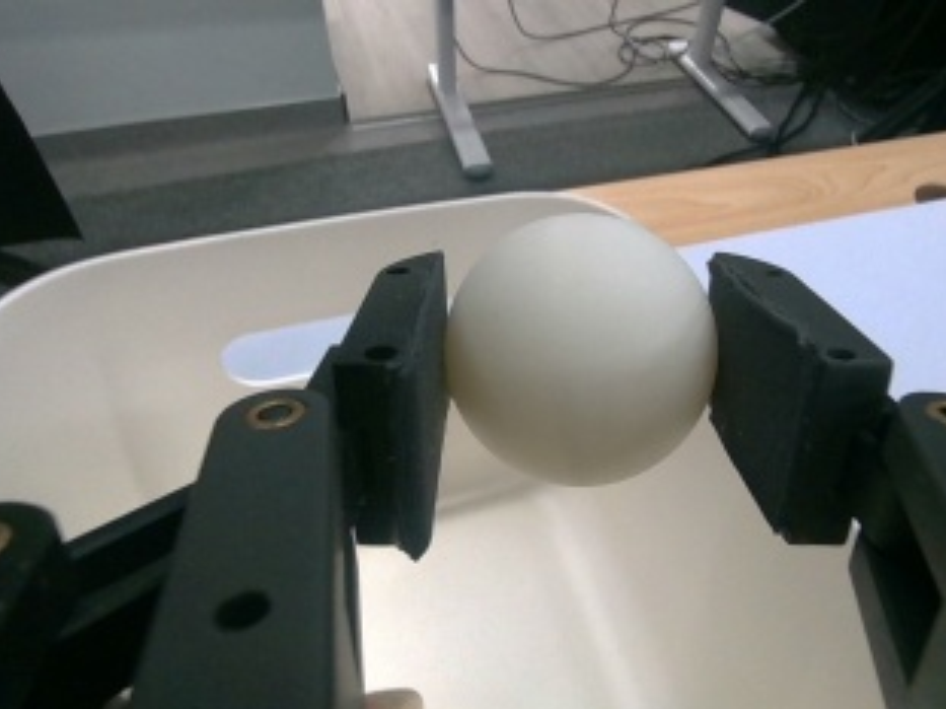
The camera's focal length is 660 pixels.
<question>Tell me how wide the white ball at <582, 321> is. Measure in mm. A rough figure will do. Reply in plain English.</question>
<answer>Something like 42 mm.</answer>
